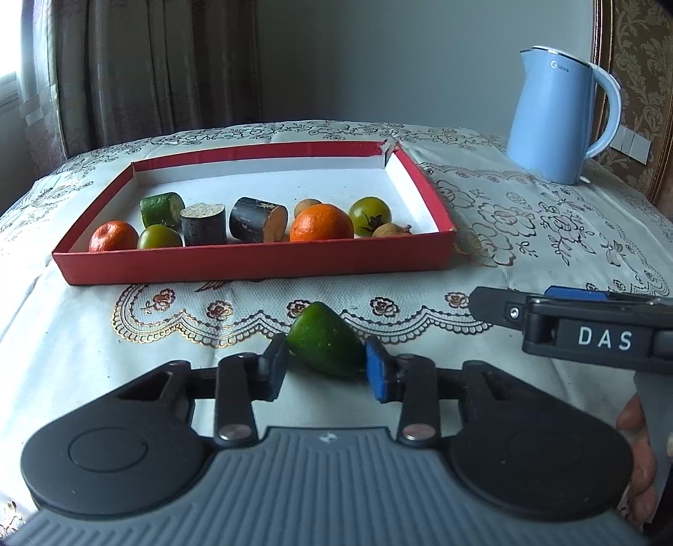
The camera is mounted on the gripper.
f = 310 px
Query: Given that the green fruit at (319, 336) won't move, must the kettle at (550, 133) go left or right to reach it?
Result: left
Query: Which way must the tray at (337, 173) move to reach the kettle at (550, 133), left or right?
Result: right
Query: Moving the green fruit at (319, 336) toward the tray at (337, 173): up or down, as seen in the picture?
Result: up
